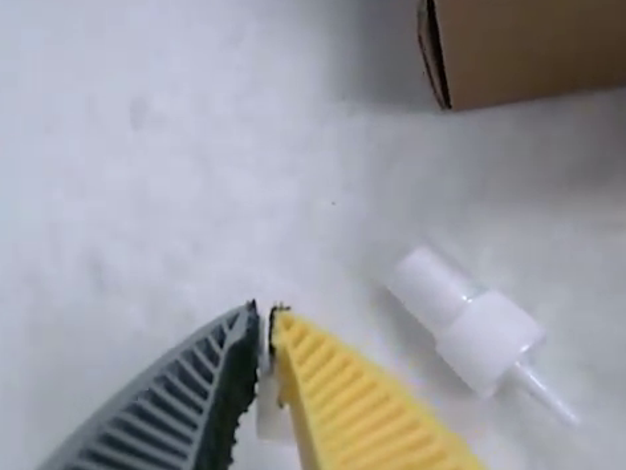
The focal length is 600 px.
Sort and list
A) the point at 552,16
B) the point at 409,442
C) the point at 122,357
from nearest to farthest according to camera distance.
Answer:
the point at 409,442, the point at 552,16, the point at 122,357

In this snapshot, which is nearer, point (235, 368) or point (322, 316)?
point (235, 368)

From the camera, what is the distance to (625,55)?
16.0cm

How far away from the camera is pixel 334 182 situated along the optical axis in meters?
0.193

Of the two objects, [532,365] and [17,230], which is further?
[17,230]

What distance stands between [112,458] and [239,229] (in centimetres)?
11.6

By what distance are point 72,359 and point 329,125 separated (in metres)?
0.116

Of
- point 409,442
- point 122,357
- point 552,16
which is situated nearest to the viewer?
point 409,442

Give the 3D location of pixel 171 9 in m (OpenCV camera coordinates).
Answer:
(-0.060, -0.095, 0.251)

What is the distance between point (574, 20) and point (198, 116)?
0.432 ft

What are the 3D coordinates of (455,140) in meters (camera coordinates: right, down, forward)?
(0.044, -0.029, 0.186)

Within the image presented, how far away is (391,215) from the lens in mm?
183

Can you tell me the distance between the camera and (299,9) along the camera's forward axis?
228 millimetres

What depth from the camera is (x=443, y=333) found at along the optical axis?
5.81 inches

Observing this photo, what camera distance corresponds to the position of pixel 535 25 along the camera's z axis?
147 mm

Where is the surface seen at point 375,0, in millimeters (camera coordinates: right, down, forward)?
(23, -86, 218)

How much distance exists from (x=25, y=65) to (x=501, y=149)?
212 mm

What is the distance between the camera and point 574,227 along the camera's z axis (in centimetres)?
16.5

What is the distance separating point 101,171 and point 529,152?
0.153 metres

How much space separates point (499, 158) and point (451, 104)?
0.022 metres

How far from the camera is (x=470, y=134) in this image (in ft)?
0.606

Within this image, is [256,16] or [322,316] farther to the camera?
[256,16]

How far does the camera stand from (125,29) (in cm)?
25.5
